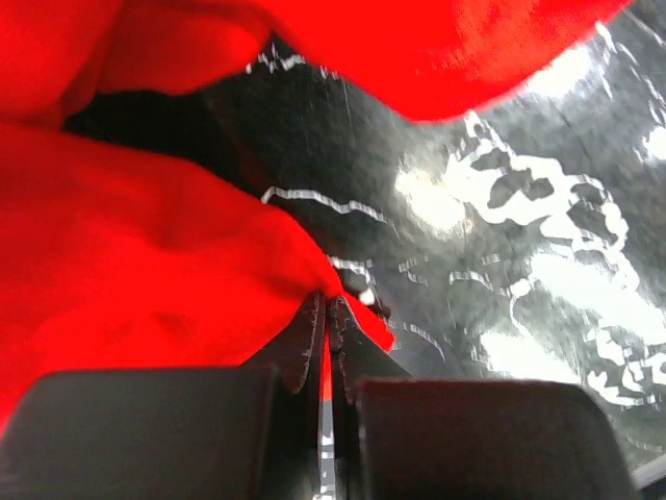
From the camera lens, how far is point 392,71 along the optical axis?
0.098 metres

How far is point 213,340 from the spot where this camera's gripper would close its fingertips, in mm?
45

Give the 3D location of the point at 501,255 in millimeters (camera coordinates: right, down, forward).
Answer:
(60, 1, 145)

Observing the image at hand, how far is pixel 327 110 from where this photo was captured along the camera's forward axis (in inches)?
4.63

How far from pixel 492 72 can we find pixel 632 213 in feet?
0.256

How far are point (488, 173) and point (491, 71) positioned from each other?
0.037 m

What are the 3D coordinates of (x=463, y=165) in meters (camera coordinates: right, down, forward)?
(0.040, -0.028, 0.126)

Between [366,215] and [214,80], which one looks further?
[366,215]

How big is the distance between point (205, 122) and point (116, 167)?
2.8 centimetres

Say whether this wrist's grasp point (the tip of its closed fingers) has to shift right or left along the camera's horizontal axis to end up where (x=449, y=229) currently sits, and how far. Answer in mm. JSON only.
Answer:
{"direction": "right", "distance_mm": 41}

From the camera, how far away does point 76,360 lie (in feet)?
0.467

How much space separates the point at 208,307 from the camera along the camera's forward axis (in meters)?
0.145

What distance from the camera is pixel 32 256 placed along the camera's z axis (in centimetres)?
11.8

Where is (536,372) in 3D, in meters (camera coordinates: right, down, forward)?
(0.090, 0.053, 0.179)

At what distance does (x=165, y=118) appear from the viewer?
0.389ft

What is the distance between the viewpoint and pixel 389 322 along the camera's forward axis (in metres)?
0.163

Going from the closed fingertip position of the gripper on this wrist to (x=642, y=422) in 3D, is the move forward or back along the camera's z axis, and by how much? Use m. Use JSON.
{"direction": "forward", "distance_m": 0.051}

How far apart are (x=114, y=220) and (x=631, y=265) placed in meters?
0.177

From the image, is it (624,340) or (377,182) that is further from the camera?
(624,340)

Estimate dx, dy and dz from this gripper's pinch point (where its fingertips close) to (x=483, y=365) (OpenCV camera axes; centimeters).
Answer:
(6.7, 2.9, 2.8)

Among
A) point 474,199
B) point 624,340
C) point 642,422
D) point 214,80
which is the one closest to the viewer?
point 214,80

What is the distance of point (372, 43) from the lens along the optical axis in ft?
0.308

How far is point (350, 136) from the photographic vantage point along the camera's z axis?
0.122 m

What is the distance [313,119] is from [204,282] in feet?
0.216

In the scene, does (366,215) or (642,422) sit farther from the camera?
(642,422)

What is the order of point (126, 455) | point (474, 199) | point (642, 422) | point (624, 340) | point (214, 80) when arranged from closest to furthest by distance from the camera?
1. point (126, 455)
2. point (214, 80)
3. point (474, 199)
4. point (624, 340)
5. point (642, 422)

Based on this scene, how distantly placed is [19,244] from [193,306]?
5.4cm
